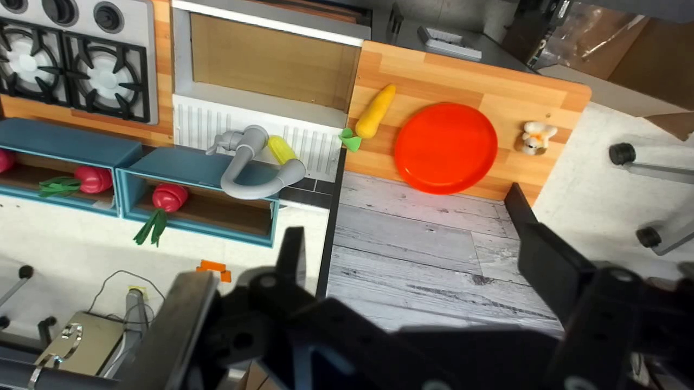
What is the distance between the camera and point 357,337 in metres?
0.083

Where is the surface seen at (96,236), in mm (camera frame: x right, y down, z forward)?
(-1002, 163, 1591)

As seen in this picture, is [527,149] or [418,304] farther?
[527,149]

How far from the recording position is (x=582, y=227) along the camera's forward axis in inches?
59.49

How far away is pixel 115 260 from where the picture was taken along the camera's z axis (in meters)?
1.658

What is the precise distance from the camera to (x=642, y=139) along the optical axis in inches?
51.99

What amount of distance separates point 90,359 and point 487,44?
1909 millimetres

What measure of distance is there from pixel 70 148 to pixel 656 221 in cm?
181.0

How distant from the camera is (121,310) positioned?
1823 mm

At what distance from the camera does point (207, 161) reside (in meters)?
0.745

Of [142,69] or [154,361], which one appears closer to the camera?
[154,361]

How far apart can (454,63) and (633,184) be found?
1.139m

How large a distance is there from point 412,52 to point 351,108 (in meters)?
0.141

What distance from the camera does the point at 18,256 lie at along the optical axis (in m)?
1.694

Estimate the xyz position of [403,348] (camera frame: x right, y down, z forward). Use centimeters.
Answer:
(1.1, 2.9, 7.6)

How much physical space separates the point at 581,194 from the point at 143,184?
141.4cm

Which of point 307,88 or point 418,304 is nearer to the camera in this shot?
point 418,304

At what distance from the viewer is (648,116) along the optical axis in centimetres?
110.3

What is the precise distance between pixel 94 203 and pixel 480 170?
0.704 meters

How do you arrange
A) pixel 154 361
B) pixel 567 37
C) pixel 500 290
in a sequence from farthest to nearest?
pixel 567 37 > pixel 500 290 > pixel 154 361

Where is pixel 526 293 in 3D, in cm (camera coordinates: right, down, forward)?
(26.3, 14.3, 58.4)

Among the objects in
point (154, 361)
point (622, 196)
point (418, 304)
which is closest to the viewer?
point (154, 361)

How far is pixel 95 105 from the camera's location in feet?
2.443
